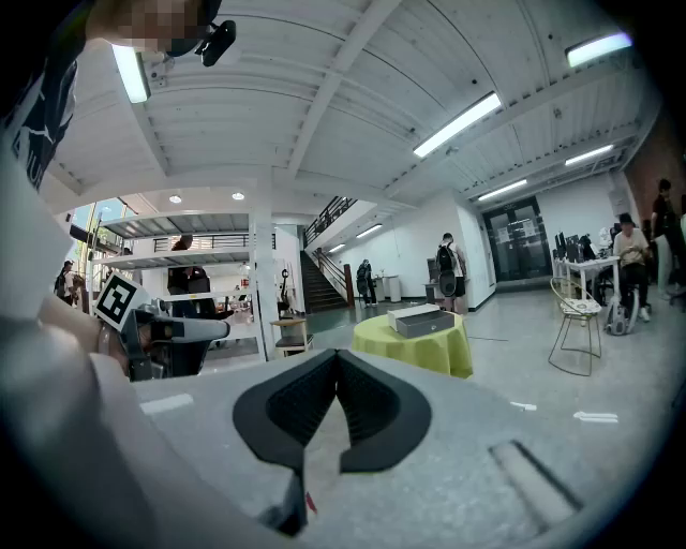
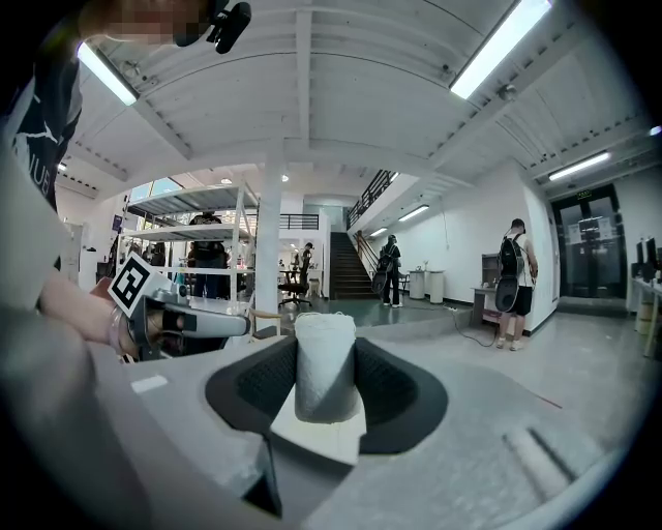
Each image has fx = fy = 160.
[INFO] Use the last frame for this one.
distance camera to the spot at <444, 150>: 173 cm
